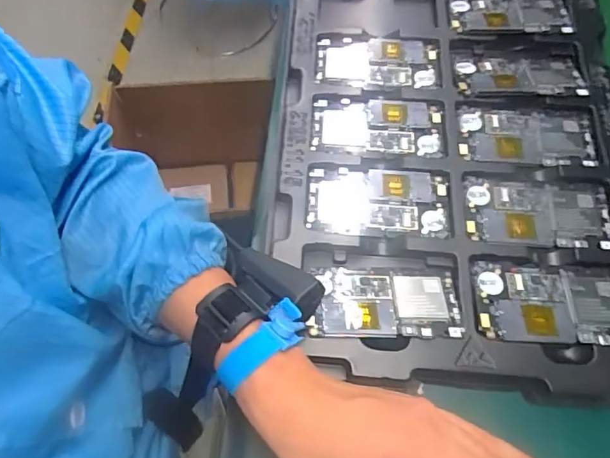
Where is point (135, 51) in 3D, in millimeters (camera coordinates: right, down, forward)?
(-506, -527, 1463)

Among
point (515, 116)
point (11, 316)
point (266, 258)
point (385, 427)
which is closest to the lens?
point (11, 316)

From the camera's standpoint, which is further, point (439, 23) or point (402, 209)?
point (439, 23)

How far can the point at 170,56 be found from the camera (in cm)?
145.7

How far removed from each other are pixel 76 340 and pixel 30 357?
3.8cm

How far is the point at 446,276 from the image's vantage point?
0.428 meters

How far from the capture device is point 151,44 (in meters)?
1.452

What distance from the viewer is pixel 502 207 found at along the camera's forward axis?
18.08 inches

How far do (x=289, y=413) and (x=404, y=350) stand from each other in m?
0.123

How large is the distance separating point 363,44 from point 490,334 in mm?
321

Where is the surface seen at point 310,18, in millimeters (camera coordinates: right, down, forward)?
(6, -228, 544)

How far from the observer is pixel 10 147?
0.279 metres

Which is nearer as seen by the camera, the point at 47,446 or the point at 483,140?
the point at 47,446

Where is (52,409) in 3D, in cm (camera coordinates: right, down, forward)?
(-15.3, 10.9, 29.4)

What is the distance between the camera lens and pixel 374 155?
1.581 feet

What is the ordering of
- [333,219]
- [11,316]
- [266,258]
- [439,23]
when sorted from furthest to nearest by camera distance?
[439,23] > [333,219] > [266,258] > [11,316]

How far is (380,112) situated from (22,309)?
36.8 cm

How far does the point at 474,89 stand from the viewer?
509mm

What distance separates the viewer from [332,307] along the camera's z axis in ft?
1.333

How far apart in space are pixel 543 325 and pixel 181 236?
0.289 metres

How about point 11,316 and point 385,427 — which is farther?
point 385,427

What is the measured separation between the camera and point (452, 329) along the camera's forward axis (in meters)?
0.402

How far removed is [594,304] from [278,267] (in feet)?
0.852
